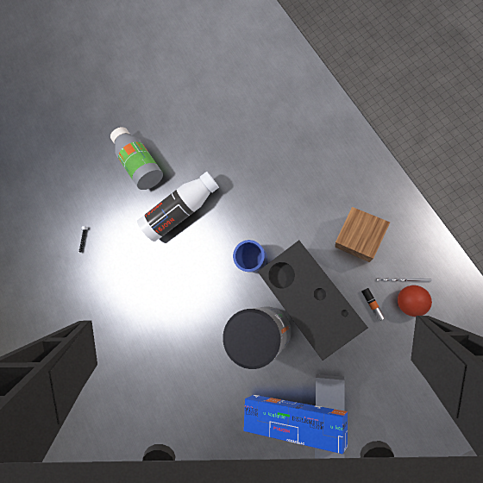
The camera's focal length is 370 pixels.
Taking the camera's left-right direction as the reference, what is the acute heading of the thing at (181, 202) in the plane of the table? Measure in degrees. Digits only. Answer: 35
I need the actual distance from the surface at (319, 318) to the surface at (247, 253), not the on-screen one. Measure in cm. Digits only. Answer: 15.7
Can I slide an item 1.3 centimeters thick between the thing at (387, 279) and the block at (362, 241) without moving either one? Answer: Yes.
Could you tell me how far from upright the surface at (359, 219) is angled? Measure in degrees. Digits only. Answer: 90
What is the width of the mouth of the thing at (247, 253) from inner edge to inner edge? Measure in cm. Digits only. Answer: 3.7
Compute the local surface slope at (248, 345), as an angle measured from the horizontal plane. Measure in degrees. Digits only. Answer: 0
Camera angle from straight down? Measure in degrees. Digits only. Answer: 16
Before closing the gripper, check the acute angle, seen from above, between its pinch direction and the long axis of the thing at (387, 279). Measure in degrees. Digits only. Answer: 2
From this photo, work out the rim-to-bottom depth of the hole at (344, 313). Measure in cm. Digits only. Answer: 0.4
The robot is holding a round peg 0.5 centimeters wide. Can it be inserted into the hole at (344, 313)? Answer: Yes.
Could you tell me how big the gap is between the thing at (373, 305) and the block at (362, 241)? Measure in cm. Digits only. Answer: 3.5
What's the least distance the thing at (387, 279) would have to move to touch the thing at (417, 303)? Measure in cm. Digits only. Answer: 1.1
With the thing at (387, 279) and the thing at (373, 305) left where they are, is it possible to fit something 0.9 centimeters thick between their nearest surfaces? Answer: Yes.
